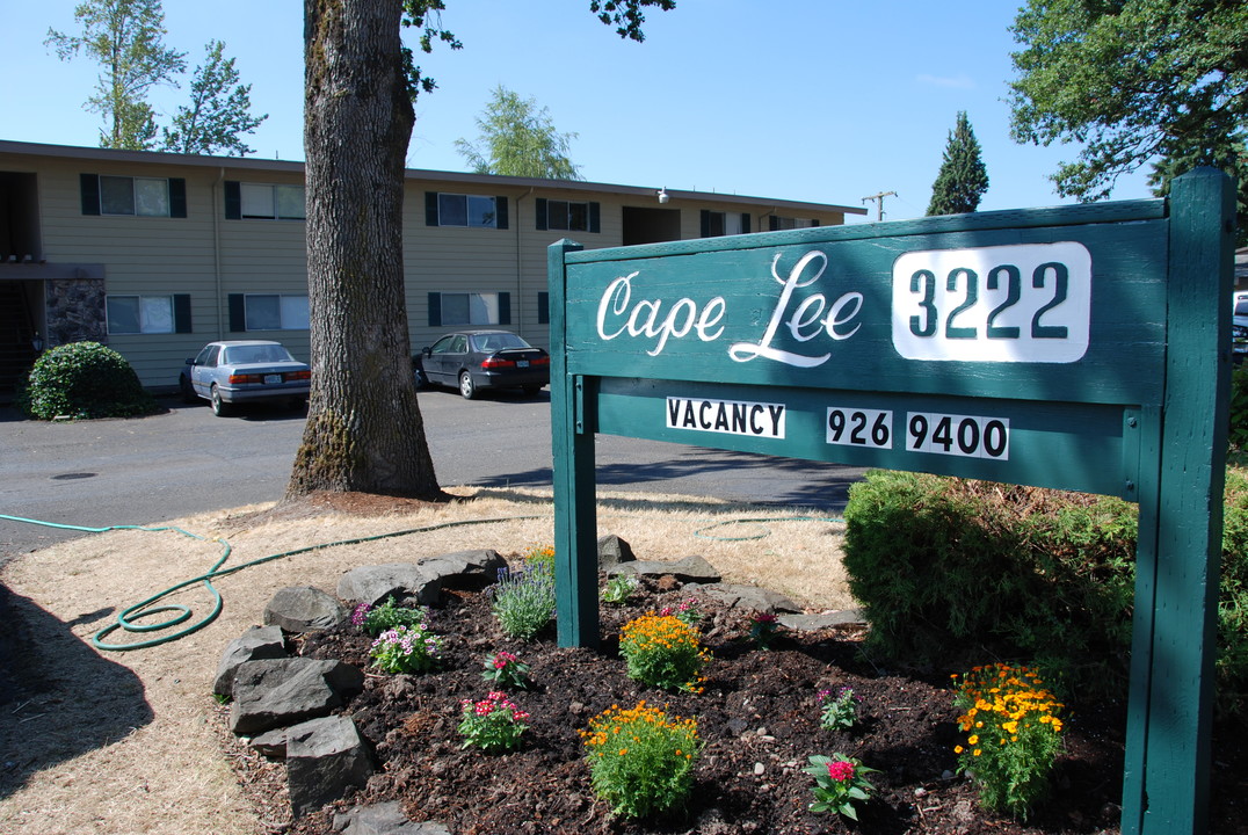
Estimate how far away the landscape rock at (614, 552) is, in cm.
606.2
